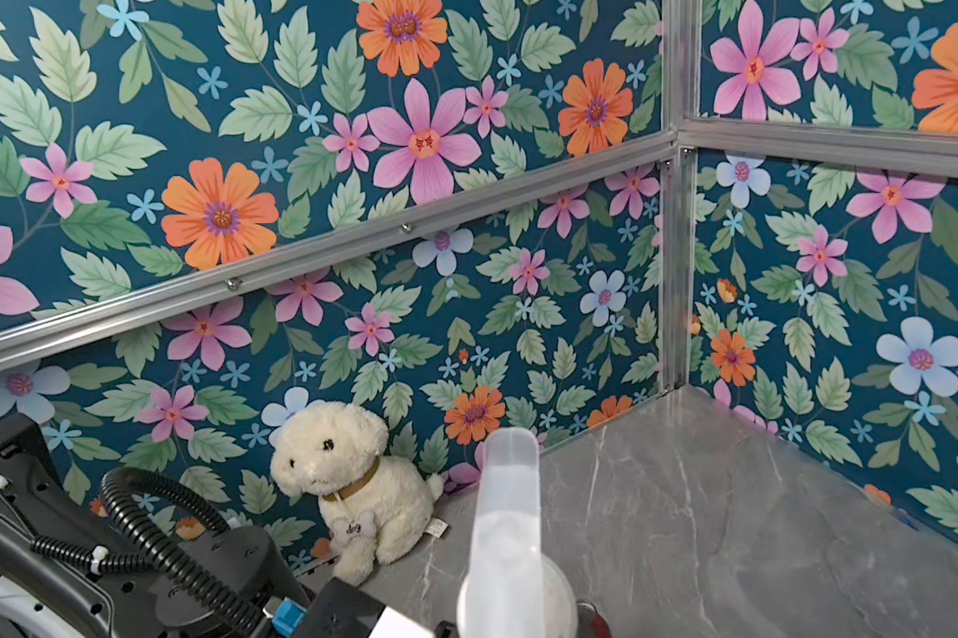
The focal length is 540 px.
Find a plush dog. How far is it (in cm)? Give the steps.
Position in the image: (332, 458)
Endpoints: (310, 404), (406, 553)
Apparent span = sqrt((406 - 310)^2 + (553 - 404)^2) = 177 px
Actual span ≈ 22.4 cm
Depth = focal length * actual span / apparent span = 540 * 22.4 / 177 = 68.3 cm
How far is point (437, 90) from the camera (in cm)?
64.3
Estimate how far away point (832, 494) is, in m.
0.698
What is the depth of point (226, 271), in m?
0.601
